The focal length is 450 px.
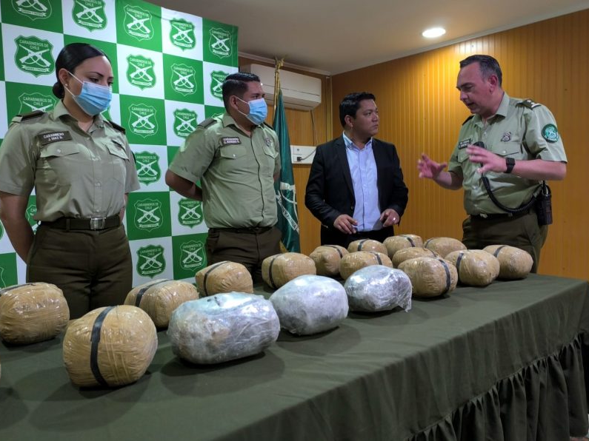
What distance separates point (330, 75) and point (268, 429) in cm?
572

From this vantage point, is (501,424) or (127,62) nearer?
(501,424)

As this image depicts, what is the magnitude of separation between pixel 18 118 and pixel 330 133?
183 inches

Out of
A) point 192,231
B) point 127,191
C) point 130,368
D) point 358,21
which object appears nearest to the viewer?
point 130,368

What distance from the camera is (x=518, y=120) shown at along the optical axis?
2029 mm

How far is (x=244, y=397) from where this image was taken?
75cm

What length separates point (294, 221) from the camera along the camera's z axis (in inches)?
154

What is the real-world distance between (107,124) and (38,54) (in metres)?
1.18

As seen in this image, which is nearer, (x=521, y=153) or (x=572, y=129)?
(x=521, y=153)

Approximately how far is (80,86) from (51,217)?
504mm

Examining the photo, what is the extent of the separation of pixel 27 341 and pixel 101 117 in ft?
3.61

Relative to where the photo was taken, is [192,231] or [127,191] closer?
[127,191]

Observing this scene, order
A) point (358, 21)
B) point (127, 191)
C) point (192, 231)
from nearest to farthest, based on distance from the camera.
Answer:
point (127, 191)
point (192, 231)
point (358, 21)

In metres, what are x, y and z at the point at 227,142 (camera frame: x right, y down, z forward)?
(-0.32, -0.37, 2.14)

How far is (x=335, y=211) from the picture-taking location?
8.49ft

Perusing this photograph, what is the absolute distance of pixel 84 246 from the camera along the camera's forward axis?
166cm

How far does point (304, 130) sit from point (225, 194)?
3.72 meters

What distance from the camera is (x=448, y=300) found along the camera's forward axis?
134 centimetres

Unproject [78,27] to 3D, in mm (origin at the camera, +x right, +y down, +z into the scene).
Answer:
(-1331, -1192, 2769)

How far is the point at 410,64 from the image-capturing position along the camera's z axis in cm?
503

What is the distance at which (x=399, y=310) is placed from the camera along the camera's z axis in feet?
4.09

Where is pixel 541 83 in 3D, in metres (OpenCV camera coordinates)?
(2.18, -1.21, 3.95)

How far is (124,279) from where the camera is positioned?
1797mm
